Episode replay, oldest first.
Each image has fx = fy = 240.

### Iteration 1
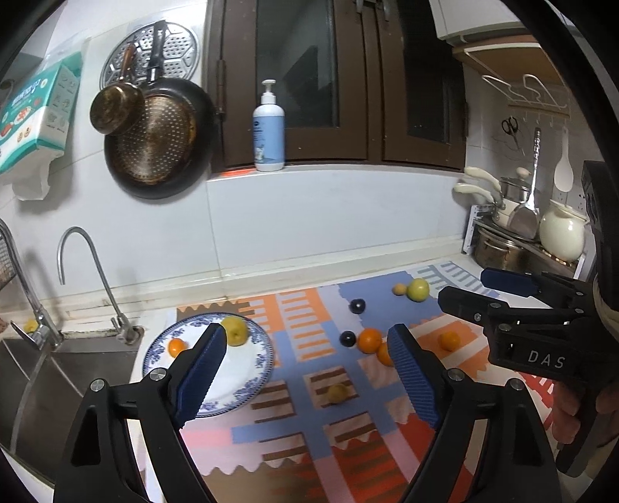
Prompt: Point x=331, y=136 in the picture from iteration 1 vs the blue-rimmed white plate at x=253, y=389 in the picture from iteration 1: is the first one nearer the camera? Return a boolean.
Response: False

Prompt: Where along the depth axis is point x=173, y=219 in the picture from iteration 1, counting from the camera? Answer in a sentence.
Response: Point x=173, y=219 in the picture from iteration 1 is at a depth of 0.40 m.


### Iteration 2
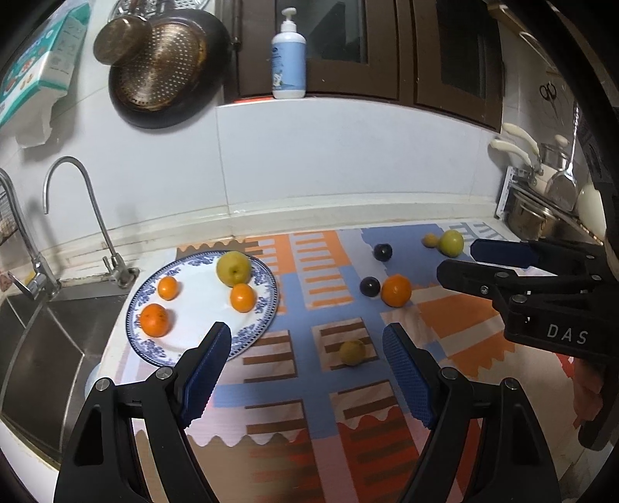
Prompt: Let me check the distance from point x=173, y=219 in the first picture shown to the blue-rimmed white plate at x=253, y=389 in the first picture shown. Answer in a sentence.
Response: The actual distance between point x=173, y=219 in the first picture shown and the blue-rimmed white plate at x=253, y=389 in the first picture shown is close to 0.34 m.


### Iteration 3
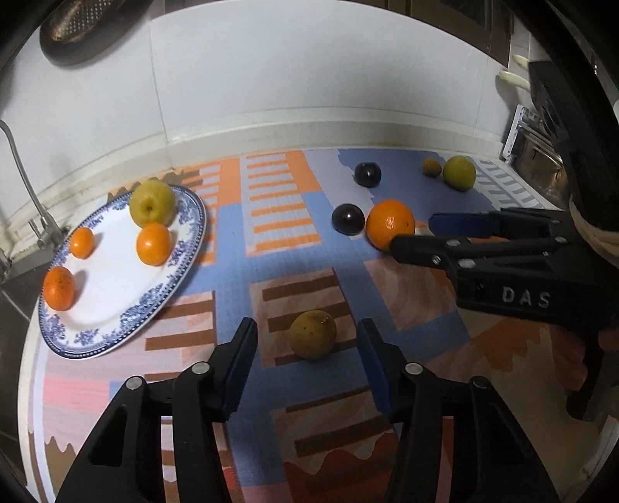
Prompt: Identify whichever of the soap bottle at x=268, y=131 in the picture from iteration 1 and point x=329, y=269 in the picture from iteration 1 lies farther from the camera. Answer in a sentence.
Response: Out of the soap bottle at x=268, y=131 in the picture from iteration 1 and point x=329, y=269 in the picture from iteration 1, the one further from the camera is point x=329, y=269 in the picture from iteration 1.

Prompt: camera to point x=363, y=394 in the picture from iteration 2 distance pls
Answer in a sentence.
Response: In camera coordinates, point x=363, y=394 in the picture from iteration 2 has a depth of 0.20 m.


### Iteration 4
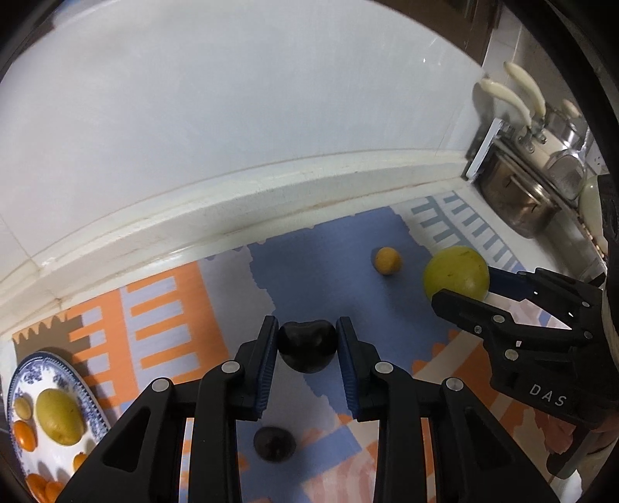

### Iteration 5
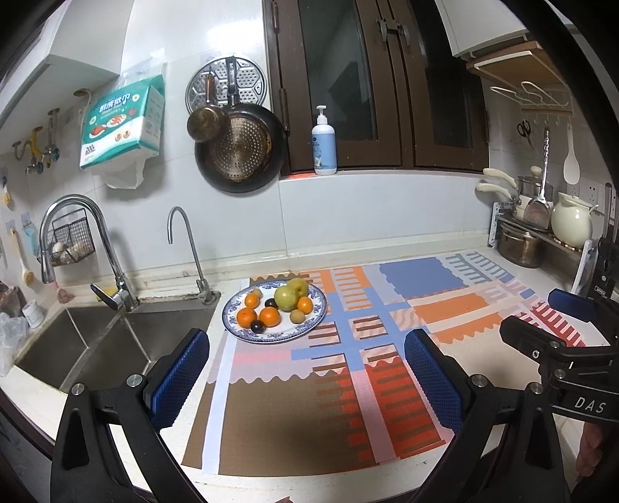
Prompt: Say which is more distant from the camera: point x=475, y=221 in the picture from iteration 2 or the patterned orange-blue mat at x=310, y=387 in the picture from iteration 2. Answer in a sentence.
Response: For point x=475, y=221 in the picture from iteration 2 versus the patterned orange-blue mat at x=310, y=387 in the picture from iteration 2, the deeper object is point x=475, y=221 in the picture from iteration 2.

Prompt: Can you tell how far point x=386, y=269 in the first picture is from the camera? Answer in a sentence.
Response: The camera is separated from point x=386, y=269 in the first picture by 0.59 m.

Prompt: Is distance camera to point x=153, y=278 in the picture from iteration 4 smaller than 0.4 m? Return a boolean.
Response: True

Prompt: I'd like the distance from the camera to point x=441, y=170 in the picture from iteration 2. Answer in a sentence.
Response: The camera is separated from point x=441, y=170 in the picture from iteration 2 by 0.45 m.

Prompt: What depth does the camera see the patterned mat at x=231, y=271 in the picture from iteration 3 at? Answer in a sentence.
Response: The picture puts the patterned mat at x=231, y=271 in the picture from iteration 3 at a depth of 0.17 m.

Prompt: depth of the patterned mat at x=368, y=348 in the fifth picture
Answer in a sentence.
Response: The patterned mat at x=368, y=348 in the fifth picture appears at a camera distance of 0.37 m.

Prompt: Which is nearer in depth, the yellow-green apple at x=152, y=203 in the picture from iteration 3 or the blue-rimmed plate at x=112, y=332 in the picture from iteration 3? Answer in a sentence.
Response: In the depth comparison of the yellow-green apple at x=152, y=203 in the picture from iteration 3 and the blue-rimmed plate at x=112, y=332 in the picture from iteration 3, the closer one is the blue-rimmed plate.

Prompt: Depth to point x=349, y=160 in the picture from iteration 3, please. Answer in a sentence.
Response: The distance from the camera to point x=349, y=160 in the picture from iteration 3 is 0.30 m.

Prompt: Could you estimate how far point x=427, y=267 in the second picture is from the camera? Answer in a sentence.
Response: The z-distance from the camera to point x=427, y=267 in the second picture is 0.36 m.

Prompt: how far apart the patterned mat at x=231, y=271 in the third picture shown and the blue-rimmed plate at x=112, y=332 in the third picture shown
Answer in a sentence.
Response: Measured point to point, the patterned mat at x=231, y=271 in the third picture shown and the blue-rimmed plate at x=112, y=332 in the third picture shown are 0.10 m apart.

